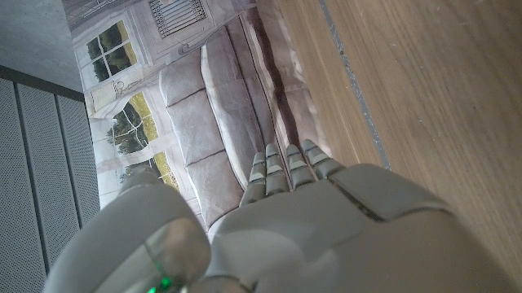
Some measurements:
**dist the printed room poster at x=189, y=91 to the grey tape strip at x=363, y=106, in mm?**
480 mm

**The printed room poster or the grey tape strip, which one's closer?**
the grey tape strip

